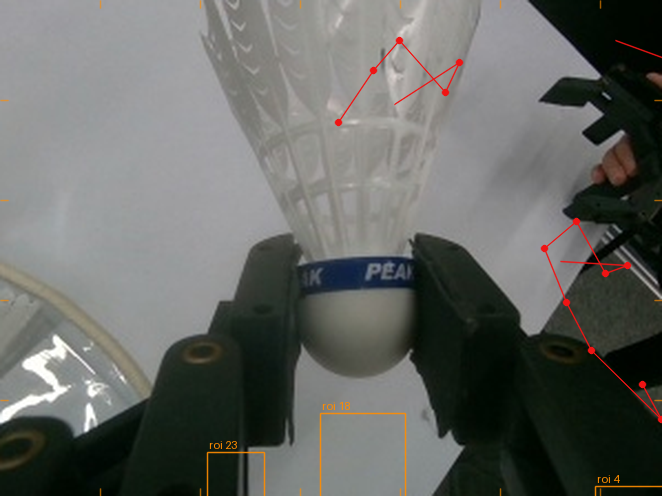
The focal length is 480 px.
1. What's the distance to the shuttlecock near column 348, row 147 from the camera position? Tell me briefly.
Somewhere near 8.9 cm.
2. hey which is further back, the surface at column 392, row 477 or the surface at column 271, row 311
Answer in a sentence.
My answer is the surface at column 392, row 477.
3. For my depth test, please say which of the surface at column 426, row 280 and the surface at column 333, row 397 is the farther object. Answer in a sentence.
The surface at column 333, row 397 is farther.
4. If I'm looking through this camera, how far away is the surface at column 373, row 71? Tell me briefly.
Estimated at 8.7 cm.
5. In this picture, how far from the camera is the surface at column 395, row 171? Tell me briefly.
Estimated at 9.2 cm.
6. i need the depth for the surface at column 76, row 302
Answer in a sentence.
It's roughly 29.8 cm from the lens.
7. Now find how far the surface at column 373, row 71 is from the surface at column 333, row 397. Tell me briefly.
Straight line: 28.8 cm.
